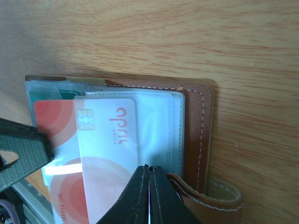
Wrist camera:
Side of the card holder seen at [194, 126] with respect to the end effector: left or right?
right
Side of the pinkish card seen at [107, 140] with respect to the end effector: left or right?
left
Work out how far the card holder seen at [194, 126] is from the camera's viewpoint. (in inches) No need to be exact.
3
